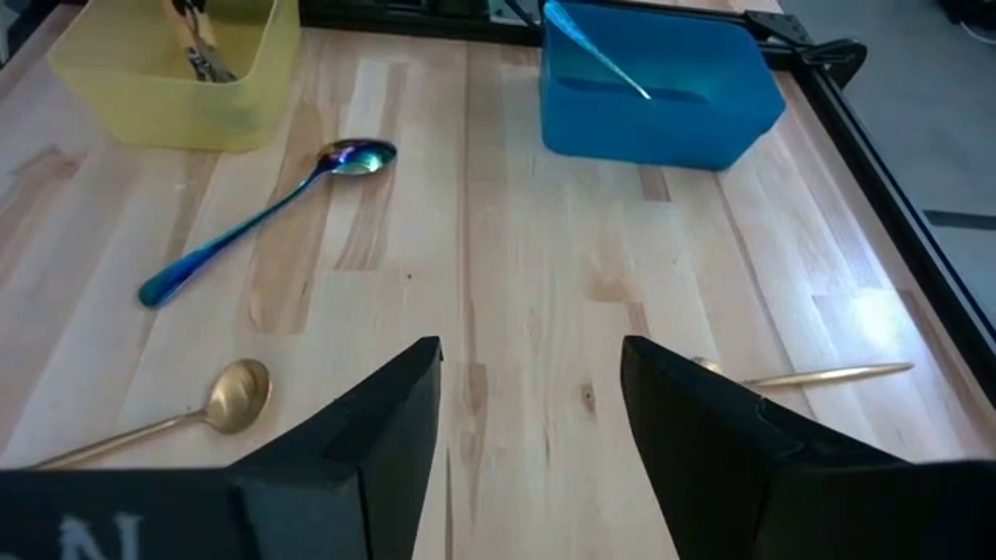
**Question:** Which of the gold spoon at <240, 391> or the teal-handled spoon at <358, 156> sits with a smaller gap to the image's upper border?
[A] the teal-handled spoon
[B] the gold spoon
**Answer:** A

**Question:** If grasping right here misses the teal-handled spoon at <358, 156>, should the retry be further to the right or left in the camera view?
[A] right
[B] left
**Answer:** B

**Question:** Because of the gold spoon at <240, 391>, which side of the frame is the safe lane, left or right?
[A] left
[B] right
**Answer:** B

